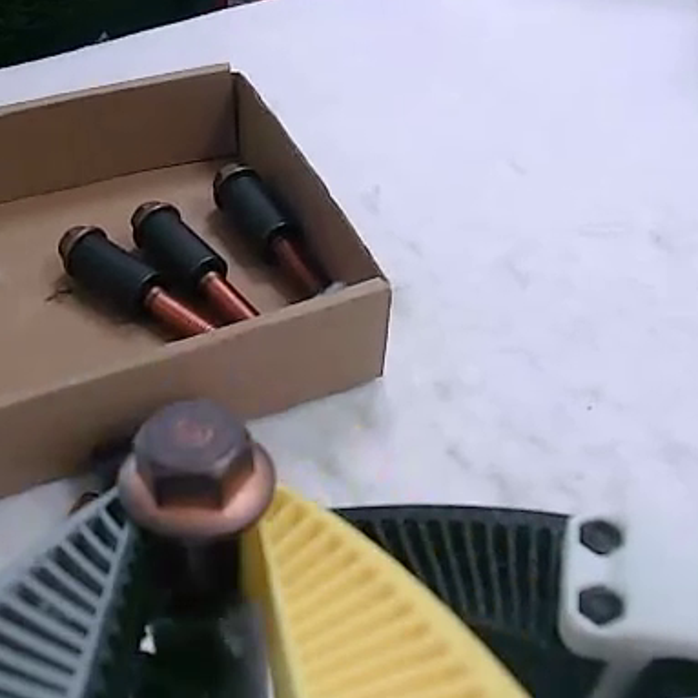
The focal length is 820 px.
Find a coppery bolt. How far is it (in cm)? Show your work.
Pixel: (190, 449)
Endpoints: (133, 453), (252, 453)
Size in the image = 252 − 133 = 119 px
Physical size ≈ 1.6 cm
Distance from the camera = focal length × physical size / size in the image = 820 × 1.6 / 119 = 11.0 cm
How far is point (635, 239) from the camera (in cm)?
31.6
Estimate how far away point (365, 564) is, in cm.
10.1
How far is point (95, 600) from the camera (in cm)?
9.8
